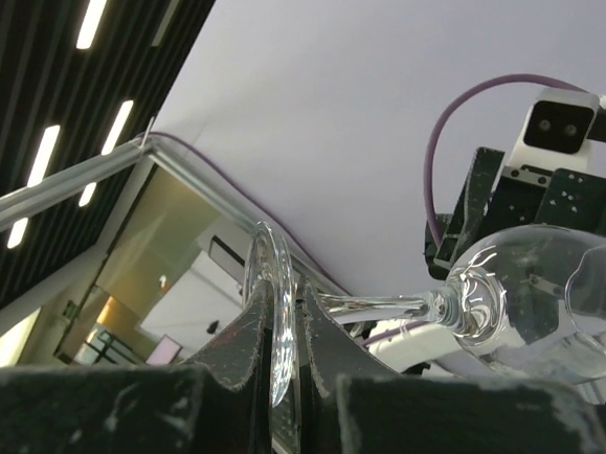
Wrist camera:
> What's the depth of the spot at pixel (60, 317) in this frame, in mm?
approx. 4419 mm
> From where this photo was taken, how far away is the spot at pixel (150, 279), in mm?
approx. 4357 mm
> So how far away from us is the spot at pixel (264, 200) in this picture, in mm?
approx. 857 mm
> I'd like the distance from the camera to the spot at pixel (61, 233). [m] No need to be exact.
approx. 3.70 m
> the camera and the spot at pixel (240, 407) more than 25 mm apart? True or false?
true
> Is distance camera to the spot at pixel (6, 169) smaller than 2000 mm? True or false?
false
